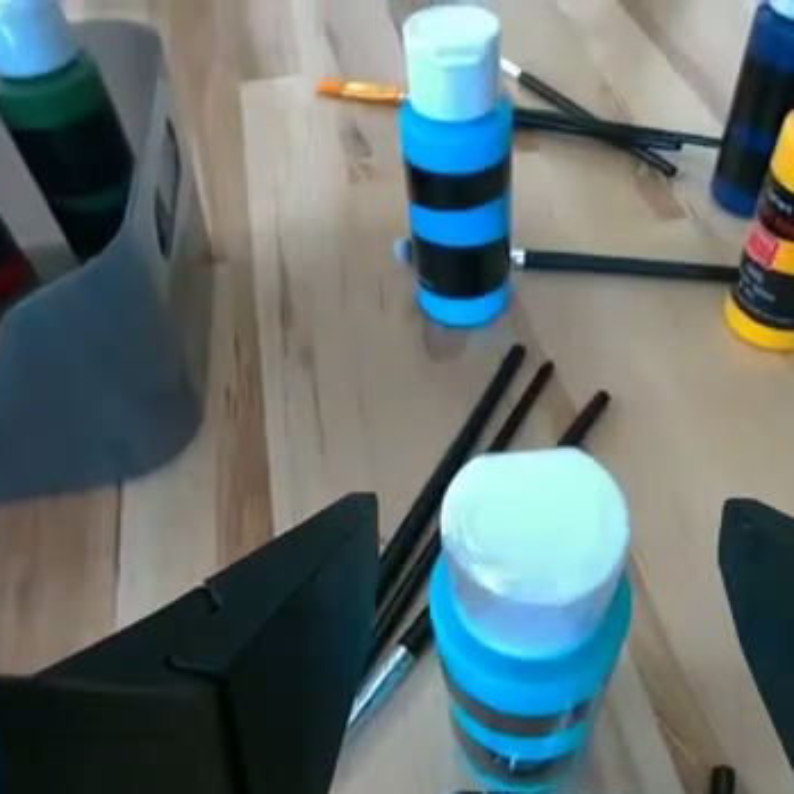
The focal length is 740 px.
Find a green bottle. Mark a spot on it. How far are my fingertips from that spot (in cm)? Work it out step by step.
Where the fingertips would meet: pixel (557, 544), depth ≈ 11.0 cm
Green bottle: pixel (46, 87), depth ≈ 22.1 cm
Forward = object depth - fingertip depth = 22.1 - 11.0 = 11.1 cm
Right of the fingertips ≈ -14.4 cm
Down from the fingertips ≈ -11.9 cm
Distance = √(forward² + right² + down²) = √(11.1² + (-14.4)² + (-11.9)²) = 21.7 cm
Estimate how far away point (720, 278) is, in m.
0.275
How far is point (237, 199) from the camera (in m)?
0.314
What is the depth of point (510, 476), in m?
0.105
